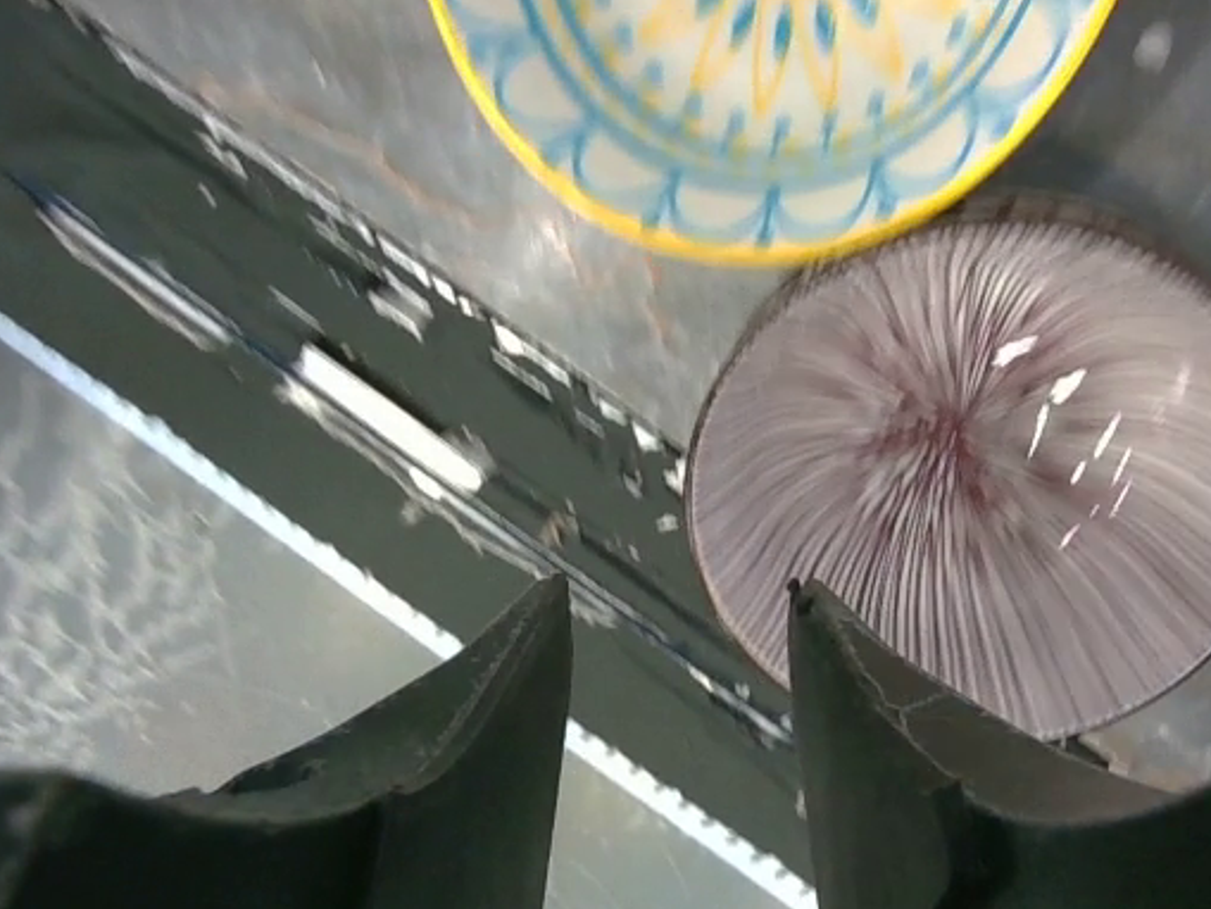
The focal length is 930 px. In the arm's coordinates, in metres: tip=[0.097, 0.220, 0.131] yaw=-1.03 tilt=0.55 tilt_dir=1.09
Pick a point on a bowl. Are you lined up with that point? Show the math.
Bowl: at (733, 98)
Spot straight below the gripper: (762, 479)
Error right in the picture ≈ -0.016 m
Error up in the picture ≈ 0.075 m
Picture right, in the arm's axes = (cos(yaw), sin(yaw)) = (cos(-1.03), sin(-1.03)) = (0.515, -0.857)
Picture up, in the arm's axes = (-sin(yaw), cos(yaw)) = (0.857, 0.515)
Move = error right × picture right + error up × picture up = -0.016 × (0.515, -0.857) + 0.075 × (0.857, 0.515) = (0.056, 0.052) m
New position = tip + move = (0.097, 0.220) + (0.056, 0.052) = (0.153, 0.272) m
Distance to move = √(0.056² + 0.052²) = 0.076 m
Lined up (within 0.02 m)? 0.076 ≥ 0.02, so no
